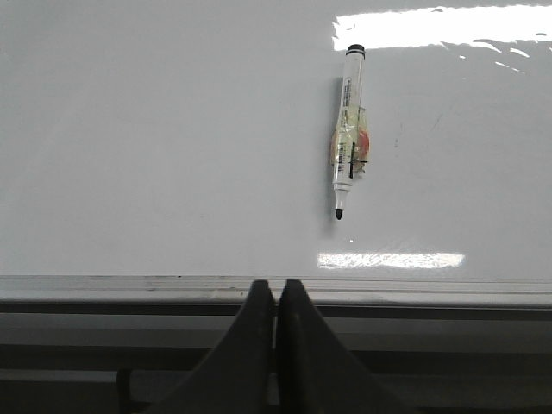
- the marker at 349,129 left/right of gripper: right
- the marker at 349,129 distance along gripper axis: 221 mm
